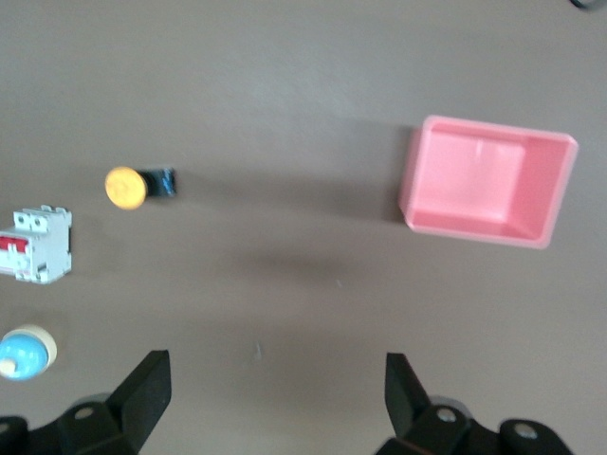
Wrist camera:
Question: Which of point (x=374, y=119) and point (x=313, y=436) is at the front, depth-wise?
Answer: point (x=374, y=119)

Question: Is it the case that point (x=59, y=64) lies farther from the camera than point (x=202, y=341)? Reply YES or NO.
Answer: NO

Question: How far is point (x=572, y=221) from where the picture was taken?
Answer: 43.5 centimeters

Question: Work out how far point (x=261, y=155) is from the camera's viewpoint.
Answer: 41.6 centimeters

